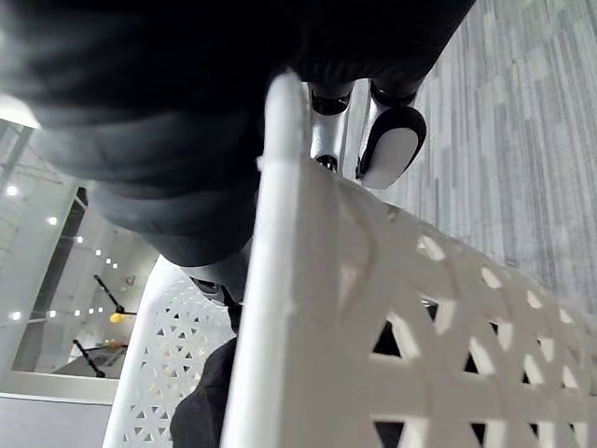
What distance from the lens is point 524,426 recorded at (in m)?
0.064

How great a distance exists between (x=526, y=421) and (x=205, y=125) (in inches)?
3.76

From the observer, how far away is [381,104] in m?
0.101

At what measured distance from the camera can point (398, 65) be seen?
2.93 inches

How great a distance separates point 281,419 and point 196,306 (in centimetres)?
20.0

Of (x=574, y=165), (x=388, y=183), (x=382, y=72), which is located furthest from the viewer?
(x=574, y=165)

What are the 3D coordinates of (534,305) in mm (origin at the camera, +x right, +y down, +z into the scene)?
(71, 21, 81)

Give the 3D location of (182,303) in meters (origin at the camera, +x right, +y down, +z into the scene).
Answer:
(-0.085, 0.054, 0.220)

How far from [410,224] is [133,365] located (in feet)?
0.728

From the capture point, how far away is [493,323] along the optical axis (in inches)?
2.75

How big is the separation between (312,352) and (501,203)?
896mm

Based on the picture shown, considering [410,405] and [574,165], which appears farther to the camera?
[574,165]

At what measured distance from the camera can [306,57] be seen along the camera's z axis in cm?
6.6

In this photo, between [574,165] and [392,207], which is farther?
[574,165]

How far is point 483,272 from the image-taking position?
0.246ft

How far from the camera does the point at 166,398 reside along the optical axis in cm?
21.0

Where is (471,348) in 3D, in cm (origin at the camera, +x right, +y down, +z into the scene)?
(4.0, 2.5, 6.2)

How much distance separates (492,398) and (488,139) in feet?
3.177

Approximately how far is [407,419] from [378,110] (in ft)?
0.315

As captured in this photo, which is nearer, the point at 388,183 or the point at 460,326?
the point at 460,326

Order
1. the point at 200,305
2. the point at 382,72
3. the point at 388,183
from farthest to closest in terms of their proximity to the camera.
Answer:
the point at 200,305
the point at 388,183
the point at 382,72

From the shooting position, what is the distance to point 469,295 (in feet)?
0.223

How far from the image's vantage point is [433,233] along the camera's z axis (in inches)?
2.76
